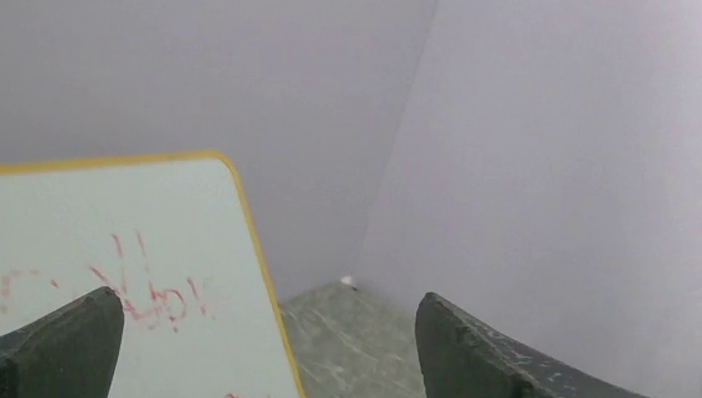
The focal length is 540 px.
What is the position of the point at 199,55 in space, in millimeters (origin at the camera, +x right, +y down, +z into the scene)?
(-139, -131, 494)

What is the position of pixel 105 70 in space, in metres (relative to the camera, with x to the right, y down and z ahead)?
(-0.195, -0.102, 0.419)

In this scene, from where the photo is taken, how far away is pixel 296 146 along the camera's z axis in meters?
0.67

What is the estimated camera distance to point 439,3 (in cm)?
81.7

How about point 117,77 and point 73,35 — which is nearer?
point 73,35

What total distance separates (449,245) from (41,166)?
62.0cm

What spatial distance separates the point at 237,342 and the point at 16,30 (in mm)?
284

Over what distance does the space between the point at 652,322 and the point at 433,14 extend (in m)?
0.51

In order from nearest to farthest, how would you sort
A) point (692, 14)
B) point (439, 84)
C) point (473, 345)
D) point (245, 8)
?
point (473, 345) → point (245, 8) → point (692, 14) → point (439, 84)

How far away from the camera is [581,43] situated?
0.73 m

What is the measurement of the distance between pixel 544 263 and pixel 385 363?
0.869 feet

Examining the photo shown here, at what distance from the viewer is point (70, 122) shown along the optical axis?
0.41m

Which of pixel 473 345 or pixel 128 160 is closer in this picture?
pixel 473 345

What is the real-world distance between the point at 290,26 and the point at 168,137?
184 millimetres

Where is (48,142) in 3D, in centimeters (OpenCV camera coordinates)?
(-23.3, -4.4, 39.6)

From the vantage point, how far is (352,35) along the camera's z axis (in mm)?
683

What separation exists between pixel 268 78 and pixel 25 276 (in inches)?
13.52

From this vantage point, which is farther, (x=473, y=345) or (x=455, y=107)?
(x=455, y=107)

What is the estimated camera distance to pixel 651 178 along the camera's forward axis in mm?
699

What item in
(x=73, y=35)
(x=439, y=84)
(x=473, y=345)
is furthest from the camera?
(x=439, y=84)

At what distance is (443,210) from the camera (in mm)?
842

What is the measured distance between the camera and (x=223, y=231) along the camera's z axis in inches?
18.17

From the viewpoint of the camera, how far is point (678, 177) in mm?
684
